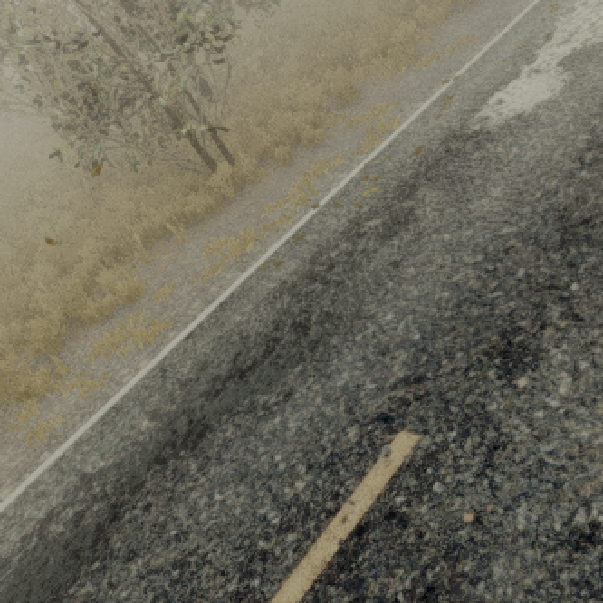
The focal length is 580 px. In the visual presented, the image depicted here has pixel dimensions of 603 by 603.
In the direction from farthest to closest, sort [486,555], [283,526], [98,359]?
[98,359]
[283,526]
[486,555]

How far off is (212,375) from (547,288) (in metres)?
3.19

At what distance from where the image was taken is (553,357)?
12.9ft

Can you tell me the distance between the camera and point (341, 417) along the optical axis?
4.39m

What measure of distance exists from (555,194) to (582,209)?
43 cm

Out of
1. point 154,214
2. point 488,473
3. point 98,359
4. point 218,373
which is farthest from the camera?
point 154,214

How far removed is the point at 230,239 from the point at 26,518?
190 inches

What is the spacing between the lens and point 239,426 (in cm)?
487

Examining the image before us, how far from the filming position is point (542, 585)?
2.75m

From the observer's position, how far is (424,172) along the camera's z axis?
720cm

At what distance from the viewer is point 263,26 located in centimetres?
1979

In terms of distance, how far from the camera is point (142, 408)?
19.4 feet

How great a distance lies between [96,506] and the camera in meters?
4.92

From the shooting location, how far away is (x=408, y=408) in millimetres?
4143

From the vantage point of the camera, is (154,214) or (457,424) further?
(154,214)

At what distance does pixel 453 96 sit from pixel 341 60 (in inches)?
205

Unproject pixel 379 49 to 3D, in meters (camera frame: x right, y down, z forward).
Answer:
(1.66, -5.09, 12.78)

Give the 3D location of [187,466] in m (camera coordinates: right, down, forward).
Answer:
(-0.95, 1.40, 4.77)

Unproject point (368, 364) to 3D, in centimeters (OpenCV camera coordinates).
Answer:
(56, 55, 475)

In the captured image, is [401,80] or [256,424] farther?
[401,80]

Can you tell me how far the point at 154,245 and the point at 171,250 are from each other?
0.74 m

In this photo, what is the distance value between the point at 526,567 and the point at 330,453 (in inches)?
64.4
